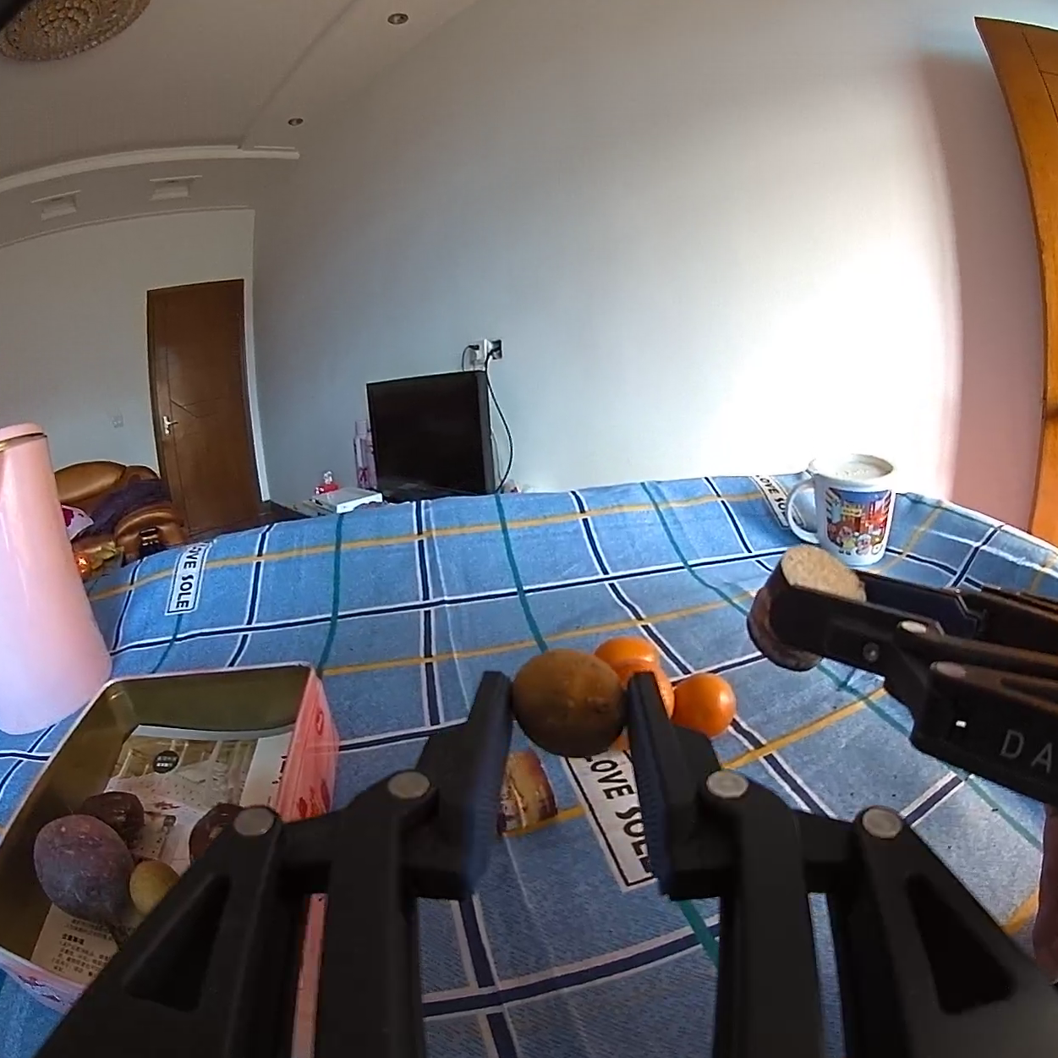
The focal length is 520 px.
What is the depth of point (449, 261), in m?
1.78
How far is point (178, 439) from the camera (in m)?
3.21
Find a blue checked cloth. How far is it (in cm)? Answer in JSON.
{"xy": [561, 972], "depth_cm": 13.3}
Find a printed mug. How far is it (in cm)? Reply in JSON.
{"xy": [852, 495], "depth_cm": 43.6}
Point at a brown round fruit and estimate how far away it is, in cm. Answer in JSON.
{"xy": [566, 693], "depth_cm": 11.0}
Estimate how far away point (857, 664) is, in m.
0.12
